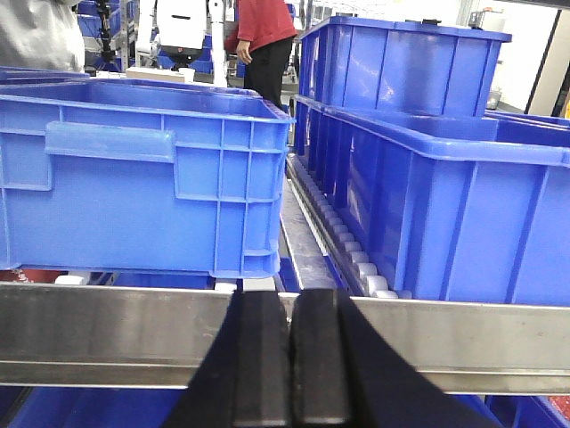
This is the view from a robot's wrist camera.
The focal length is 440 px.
Between the point at (308,61) and the point at (476,227), the one lying at greater depth is the point at (308,61).
When the point at (311,282) and the steel rail at (106,330) are compared by camera distance, the farther is the point at (311,282).
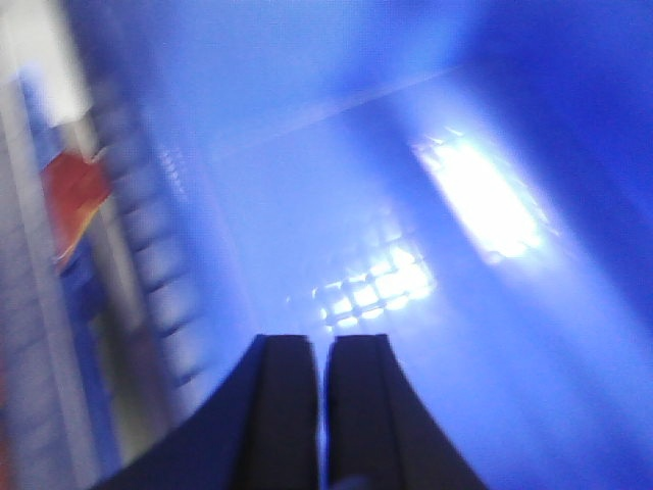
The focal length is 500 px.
Between the point at (372,350) and the blue bin at (429,204), the one lying at greater depth is the blue bin at (429,204).
When the point at (278,276) and the point at (439,96) are compared by camera distance, the farther is the point at (439,96).
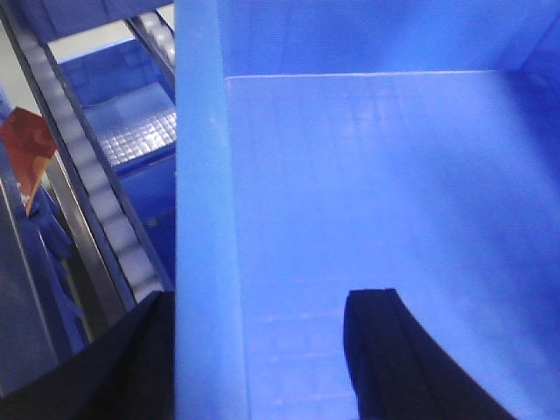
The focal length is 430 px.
Between the point at (382,186) and the point at (132,282), the one lying at greater depth is the point at (132,282).
When the point at (206,196) and the point at (524,50) are compared by camera distance, the farther is the point at (524,50).
